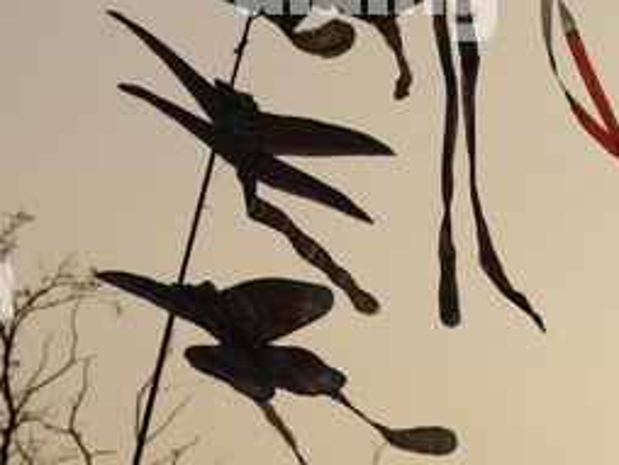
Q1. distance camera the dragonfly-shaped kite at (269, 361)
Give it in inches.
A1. 152.1in

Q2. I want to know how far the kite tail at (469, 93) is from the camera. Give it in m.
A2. 3.900m

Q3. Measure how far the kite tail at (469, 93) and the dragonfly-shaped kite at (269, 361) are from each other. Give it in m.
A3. 0.544m

